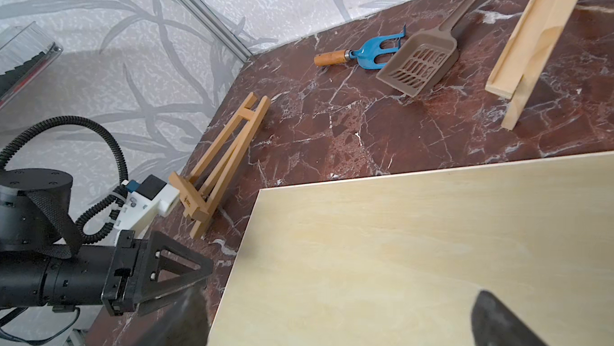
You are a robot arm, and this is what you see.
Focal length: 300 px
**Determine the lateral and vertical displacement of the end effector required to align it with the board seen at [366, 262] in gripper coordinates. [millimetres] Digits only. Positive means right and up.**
(30, -181)

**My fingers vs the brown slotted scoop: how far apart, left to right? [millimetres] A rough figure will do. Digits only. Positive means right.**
130

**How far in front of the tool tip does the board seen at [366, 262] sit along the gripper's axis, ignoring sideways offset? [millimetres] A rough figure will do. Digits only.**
173

